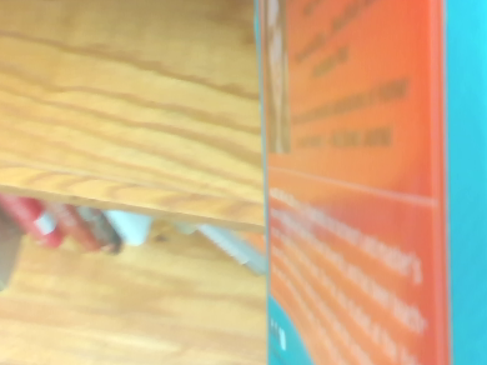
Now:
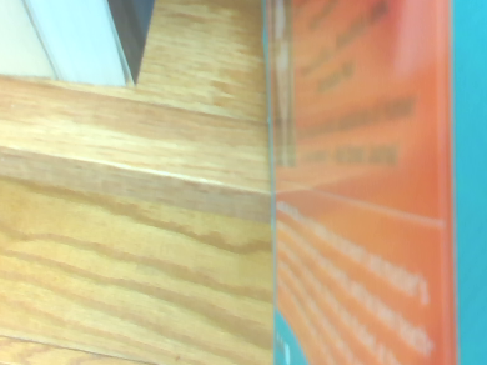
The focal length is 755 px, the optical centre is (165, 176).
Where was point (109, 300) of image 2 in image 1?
[139, 140]
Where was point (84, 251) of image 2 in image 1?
[115, 100]
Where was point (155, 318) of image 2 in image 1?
[181, 153]
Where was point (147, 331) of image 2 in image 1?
[175, 164]
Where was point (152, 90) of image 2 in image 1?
out of view
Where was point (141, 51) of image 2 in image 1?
out of view
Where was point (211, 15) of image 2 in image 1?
out of view
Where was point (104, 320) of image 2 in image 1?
[135, 156]
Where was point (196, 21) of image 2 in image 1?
out of view
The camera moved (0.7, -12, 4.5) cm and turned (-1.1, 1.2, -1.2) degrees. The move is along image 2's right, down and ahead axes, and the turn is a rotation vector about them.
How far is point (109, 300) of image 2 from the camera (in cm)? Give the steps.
Match in image 1: (139, 140)
Lens distortion: small
Corrected for the turn = (139, 140) rotated by (1.1, -1.2, 1.2) degrees = (124, 125)
Parallax in y = 125 - 300 = -175 px
Pixels from centre = 125 - 176 = -51 px
Depth = (focal length * move down - pixels from centre * move ahead) / parallax = (755 * (-12) - (-51) * 4.5) / (-175) = (-9060 - (-229.5)) / (-175) = -8830.5 / (-175) = 50.5 cm
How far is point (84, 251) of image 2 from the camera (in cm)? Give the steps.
Match in image 1: (115, 100)
Lens distortion: small
Corrected for the turn = (115, 100) rotated by (1.1, -1.2, 1.2) degrees = (101, 84)
Parallax in y = 84 - 251 = -167 px
Pixels from centre = 84 - 176 = -92 px
Depth = (focal length * move down - pixels from centre * move ahead) / parallax = (755 * (-12) - (-92) * 4.5) / (-167) = (-9060 - (-414)) / (-167) = -8646 / (-167) = 51.8 cm
